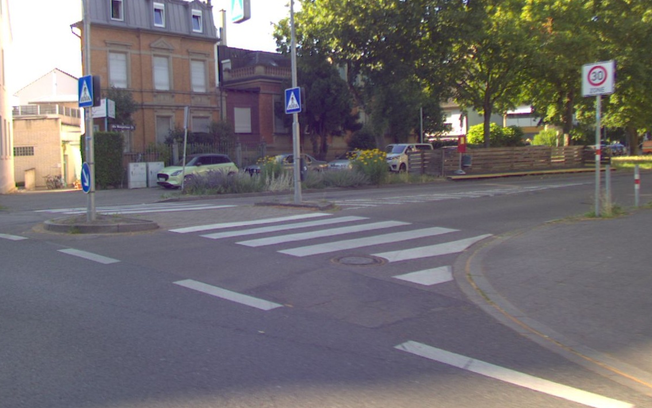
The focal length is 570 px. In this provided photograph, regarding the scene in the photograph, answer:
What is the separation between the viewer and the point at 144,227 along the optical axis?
1032 cm

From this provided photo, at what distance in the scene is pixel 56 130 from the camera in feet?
145

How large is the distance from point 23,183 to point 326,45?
26.3m

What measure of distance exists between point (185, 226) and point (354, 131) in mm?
26869

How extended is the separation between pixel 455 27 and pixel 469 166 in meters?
7.83

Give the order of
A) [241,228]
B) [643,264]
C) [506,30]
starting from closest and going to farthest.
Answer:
[643,264] < [241,228] < [506,30]

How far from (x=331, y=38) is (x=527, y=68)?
40.0 feet

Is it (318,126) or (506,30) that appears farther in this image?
(318,126)

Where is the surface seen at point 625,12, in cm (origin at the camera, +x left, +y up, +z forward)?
(-1573, 992, 3226)

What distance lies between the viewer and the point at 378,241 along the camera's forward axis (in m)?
9.70

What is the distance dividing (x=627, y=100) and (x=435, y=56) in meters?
21.9

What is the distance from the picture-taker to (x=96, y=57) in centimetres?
2694

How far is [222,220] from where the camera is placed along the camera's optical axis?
12040mm

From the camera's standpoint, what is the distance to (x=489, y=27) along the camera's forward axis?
2357 centimetres

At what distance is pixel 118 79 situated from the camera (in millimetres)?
28044

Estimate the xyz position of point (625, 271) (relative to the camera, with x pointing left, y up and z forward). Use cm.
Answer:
(-338, -73, 722)

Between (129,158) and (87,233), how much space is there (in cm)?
1977

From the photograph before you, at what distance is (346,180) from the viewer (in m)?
21.8

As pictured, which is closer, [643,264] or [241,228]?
[643,264]

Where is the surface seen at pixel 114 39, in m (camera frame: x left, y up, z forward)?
(10.77, 8.12, 27.66)

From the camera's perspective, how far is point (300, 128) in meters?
35.0

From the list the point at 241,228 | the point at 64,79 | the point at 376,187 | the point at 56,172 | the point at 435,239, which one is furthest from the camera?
the point at 64,79

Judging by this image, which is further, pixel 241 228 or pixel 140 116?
pixel 140 116
